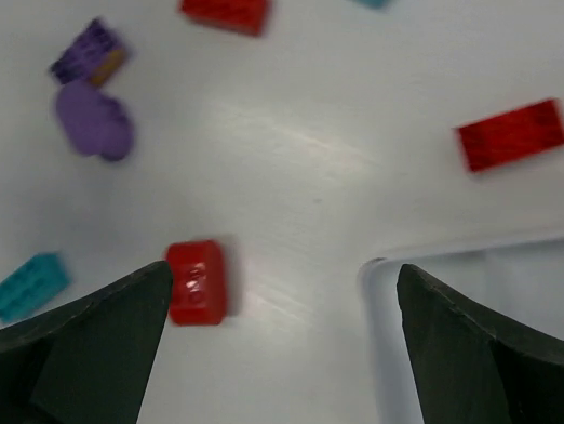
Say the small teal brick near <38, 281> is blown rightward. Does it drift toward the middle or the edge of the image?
the middle
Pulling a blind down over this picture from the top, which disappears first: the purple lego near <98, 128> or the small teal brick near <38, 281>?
the purple lego
